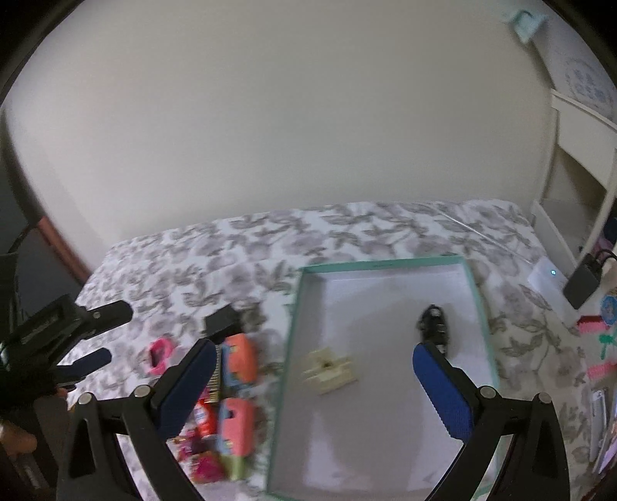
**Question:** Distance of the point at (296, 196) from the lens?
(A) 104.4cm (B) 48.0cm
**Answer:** (B)

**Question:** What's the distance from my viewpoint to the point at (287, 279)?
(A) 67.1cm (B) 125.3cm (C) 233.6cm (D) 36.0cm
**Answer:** (D)

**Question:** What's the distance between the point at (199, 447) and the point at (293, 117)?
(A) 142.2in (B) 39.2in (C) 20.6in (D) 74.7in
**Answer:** (C)

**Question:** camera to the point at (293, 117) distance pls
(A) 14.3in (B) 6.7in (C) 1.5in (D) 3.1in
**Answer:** (A)

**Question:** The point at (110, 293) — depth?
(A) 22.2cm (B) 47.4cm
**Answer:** (B)

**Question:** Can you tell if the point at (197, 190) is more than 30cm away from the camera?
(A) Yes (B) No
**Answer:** (A)

